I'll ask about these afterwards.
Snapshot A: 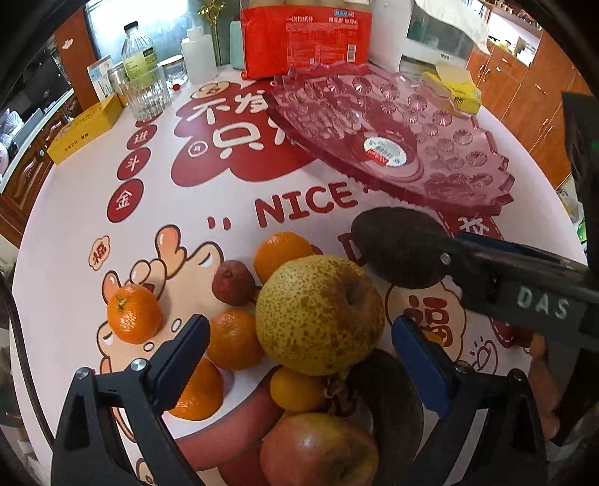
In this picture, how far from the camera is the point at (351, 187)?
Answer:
21.6 cm
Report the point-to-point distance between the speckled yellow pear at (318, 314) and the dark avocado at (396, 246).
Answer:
7.8 cm
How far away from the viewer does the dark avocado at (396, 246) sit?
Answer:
14.0 cm
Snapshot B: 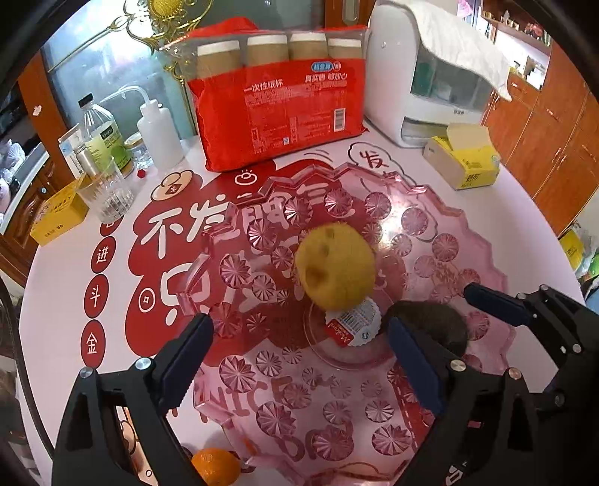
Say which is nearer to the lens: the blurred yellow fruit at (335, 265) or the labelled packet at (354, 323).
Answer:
the blurred yellow fruit
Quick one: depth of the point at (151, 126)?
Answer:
27.4 cm
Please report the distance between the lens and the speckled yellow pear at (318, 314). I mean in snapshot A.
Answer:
9.5 cm
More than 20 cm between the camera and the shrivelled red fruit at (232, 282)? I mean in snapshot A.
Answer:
no
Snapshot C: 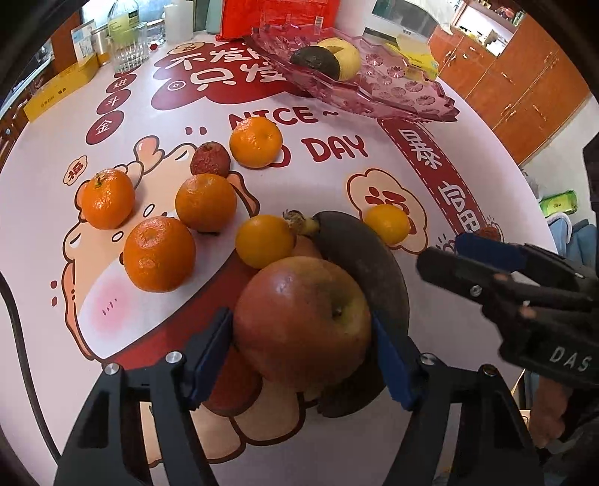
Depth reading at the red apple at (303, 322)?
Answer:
8.4 cm
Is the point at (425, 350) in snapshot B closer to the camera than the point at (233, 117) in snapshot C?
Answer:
yes
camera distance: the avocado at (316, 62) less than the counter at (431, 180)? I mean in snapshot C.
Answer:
yes
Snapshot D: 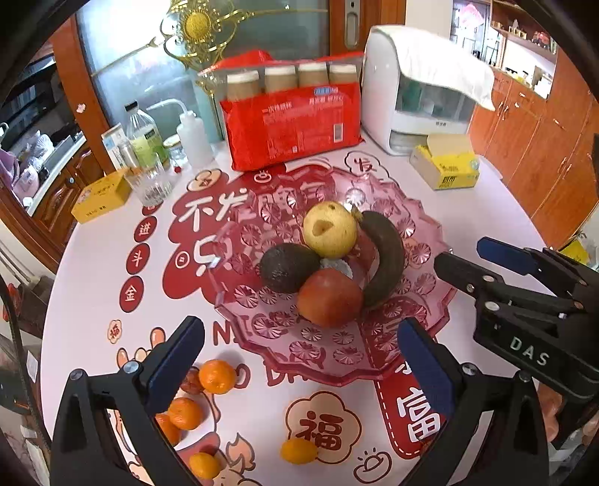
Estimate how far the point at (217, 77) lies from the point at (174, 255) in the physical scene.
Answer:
30.3 cm
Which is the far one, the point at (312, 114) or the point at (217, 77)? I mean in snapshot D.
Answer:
the point at (312, 114)
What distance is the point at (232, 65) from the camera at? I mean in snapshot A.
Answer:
36.4 cm
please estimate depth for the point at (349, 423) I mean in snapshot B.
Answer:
15.7 cm
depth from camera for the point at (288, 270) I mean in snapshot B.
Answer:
22.4 cm
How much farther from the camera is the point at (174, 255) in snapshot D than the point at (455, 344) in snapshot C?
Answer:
17.3 cm
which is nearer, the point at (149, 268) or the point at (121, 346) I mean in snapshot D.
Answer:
the point at (121, 346)
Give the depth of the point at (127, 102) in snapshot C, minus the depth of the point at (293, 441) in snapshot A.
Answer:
9.9 cm
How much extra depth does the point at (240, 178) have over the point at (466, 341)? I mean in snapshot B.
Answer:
20.1 cm
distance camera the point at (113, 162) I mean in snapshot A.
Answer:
23.7 cm
